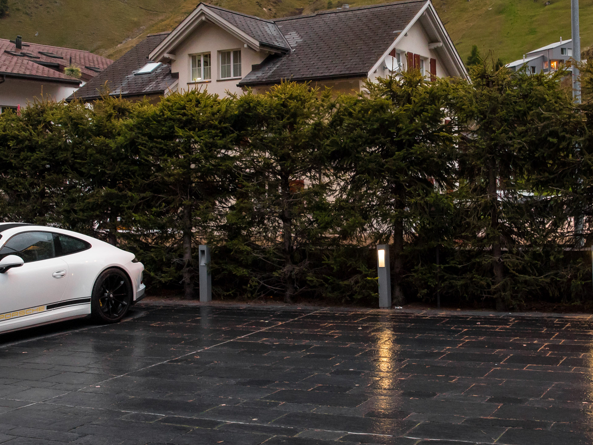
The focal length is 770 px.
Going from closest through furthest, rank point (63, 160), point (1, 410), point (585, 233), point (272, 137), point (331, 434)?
point (331, 434) < point (1, 410) < point (585, 233) < point (272, 137) < point (63, 160)

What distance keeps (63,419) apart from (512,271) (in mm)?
6264

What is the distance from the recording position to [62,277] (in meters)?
10.3

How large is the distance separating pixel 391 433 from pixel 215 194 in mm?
7673

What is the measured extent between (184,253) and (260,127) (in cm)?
255

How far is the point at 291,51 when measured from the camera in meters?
37.1

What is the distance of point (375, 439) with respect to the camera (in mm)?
5413

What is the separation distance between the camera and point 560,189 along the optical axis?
9.96 meters

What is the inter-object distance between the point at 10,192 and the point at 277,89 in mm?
5831

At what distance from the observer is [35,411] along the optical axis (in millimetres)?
6670

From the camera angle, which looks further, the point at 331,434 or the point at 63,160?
the point at 63,160

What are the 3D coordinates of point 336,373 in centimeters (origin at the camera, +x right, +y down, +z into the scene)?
(39, 143, 744)

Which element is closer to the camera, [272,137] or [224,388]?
[224,388]

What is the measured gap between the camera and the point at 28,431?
609 cm

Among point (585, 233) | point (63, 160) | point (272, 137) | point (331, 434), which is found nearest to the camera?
point (331, 434)

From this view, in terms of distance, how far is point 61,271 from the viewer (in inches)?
406

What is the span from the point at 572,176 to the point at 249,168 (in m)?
4.97

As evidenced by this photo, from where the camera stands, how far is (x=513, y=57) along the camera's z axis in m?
74.4

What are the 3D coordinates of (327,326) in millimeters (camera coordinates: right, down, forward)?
(420, 1332, 10070)

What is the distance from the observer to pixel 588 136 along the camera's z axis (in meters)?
9.54

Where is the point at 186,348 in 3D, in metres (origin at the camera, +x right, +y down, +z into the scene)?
(-1.22, 1.42, 9.06)

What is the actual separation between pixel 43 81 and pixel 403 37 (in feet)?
66.4

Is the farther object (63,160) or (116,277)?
(63,160)
